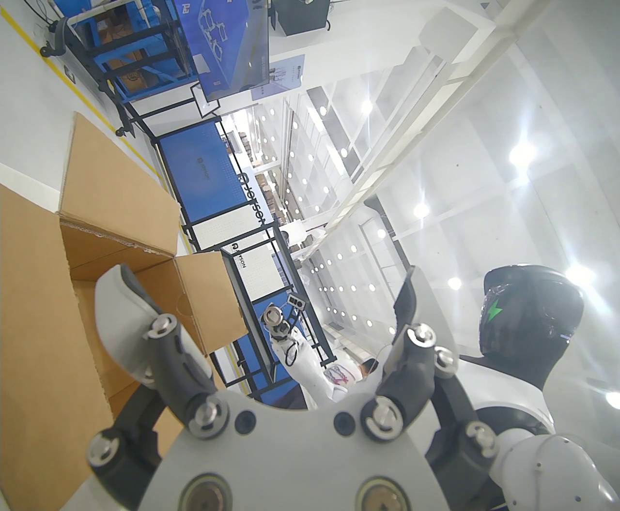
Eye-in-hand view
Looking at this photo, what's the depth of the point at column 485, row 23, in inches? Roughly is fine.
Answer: 126 inches
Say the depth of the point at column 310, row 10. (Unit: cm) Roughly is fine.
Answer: 257 centimeters
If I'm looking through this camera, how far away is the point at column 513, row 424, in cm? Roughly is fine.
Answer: 34 centimeters
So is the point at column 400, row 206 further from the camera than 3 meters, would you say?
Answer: Yes
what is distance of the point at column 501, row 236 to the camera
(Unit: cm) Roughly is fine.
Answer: 387 centimeters
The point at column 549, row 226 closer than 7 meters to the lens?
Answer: Yes
